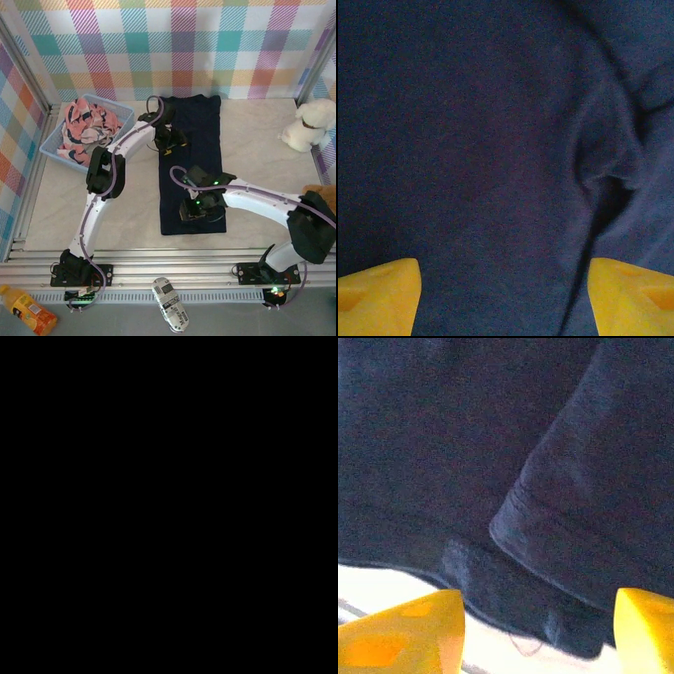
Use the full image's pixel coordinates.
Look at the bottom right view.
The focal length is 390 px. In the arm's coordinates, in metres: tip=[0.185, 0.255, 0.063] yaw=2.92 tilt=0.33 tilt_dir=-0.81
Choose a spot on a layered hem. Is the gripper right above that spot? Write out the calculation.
Layered hem: at (546, 551)
Spot straight below the gripper: (575, 526)
Gap right in the image ≈ -0.010 m
Gap up in the image ≈ -0.010 m
Image right, in the arm's axes = (cos(yaw), sin(yaw)) = (cos(2.92), sin(2.92)) = (-0.976, 0.220)
Image up, in the arm's axes = (-sin(yaw), cos(yaw)) = (-0.220, -0.976)
Move = gap right × image right + gap up × image up = -0.010 × (-0.976, 0.220) + (-0.010) × (-0.220, -0.976) = (0.012, 0.008) m
Goal = tip + move = (0.185, 0.255) + (0.012, 0.008) = (0.197, 0.263) m
Length of the move = √(0.012² + 0.008²) = 0.014 m
Lined up (within 0.02 m)? 0.014 < 0.02, so yes
